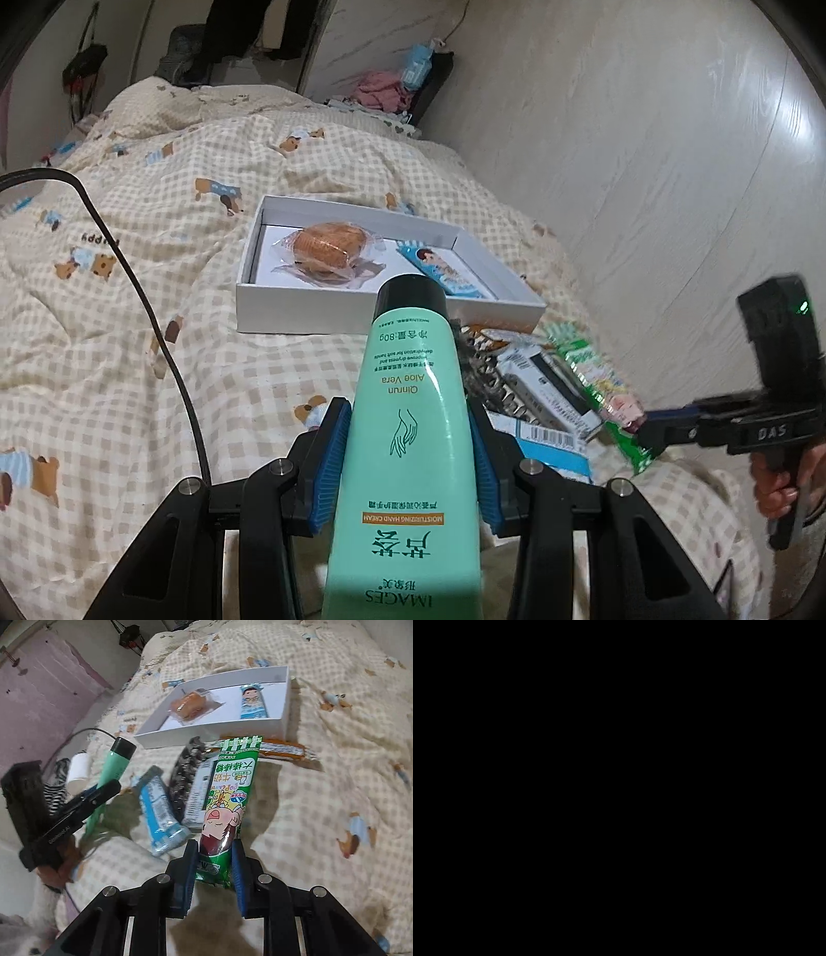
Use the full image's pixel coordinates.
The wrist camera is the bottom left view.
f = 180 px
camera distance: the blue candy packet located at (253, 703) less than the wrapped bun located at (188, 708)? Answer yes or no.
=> Yes
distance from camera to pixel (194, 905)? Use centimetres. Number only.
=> 10.4
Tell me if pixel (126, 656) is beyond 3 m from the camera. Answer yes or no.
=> No
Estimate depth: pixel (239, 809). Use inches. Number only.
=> 4.9
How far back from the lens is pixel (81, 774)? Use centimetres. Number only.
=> 49.5
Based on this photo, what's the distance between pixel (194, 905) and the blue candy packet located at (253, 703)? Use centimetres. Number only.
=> 27.6
